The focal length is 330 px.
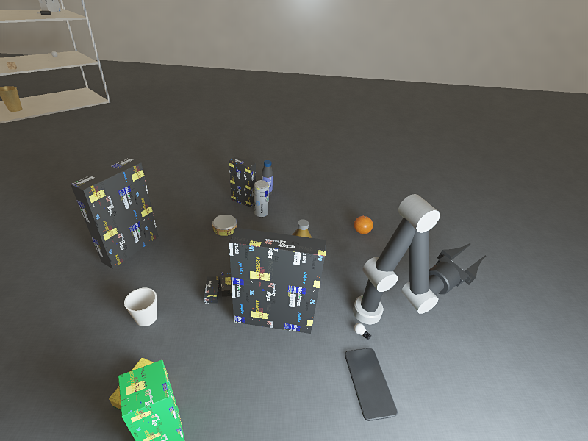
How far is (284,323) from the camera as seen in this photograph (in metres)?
0.85

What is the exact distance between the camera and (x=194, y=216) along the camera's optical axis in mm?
1215

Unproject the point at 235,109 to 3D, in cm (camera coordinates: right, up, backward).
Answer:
(-36.8, 69.7, -208.7)

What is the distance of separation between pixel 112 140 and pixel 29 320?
1051 millimetres

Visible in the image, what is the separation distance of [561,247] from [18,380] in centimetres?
169.4

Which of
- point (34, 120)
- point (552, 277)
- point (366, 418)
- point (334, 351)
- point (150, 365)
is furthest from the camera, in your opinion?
point (34, 120)

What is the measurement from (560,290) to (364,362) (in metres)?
0.73

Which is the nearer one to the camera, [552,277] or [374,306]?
[374,306]

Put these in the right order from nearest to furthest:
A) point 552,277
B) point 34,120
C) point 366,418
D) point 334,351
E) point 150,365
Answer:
point 150,365 < point 366,418 < point 334,351 < point 552,277 < point 34,120

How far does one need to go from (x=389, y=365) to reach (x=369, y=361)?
0.169 feet

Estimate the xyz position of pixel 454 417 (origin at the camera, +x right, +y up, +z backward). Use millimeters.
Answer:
(354, -433, -730)

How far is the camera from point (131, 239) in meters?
1.01

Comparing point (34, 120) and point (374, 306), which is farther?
point (34, 120)

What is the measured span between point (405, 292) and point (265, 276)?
1.187 ft

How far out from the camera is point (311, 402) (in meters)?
0.73

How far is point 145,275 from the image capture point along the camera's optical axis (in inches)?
38.58

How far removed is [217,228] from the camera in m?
1.12

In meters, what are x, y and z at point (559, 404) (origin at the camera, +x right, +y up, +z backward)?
(0.617, -0.428, -0.769)

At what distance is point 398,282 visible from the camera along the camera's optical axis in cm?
103.3

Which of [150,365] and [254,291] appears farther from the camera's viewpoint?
[254,291]

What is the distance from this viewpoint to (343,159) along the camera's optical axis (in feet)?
5.44

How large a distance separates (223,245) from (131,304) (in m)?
0.34

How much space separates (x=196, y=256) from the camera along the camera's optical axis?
1.05 meters
